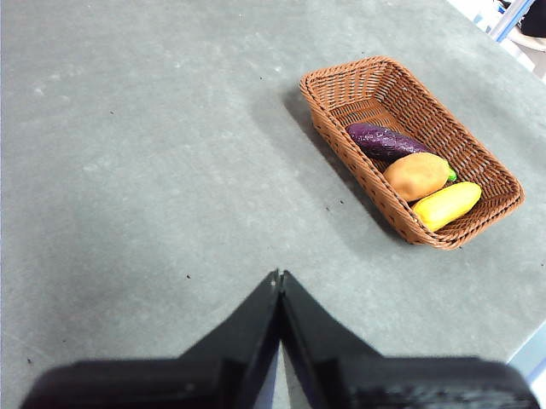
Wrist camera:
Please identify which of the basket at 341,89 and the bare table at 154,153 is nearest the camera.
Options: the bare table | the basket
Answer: the bare table
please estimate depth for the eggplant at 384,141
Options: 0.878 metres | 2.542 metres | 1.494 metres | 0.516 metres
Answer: 0.516 metres
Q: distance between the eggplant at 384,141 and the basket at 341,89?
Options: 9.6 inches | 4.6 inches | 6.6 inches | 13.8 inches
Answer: 4.6 inches
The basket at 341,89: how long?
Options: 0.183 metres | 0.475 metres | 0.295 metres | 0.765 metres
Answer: 0.295 metres
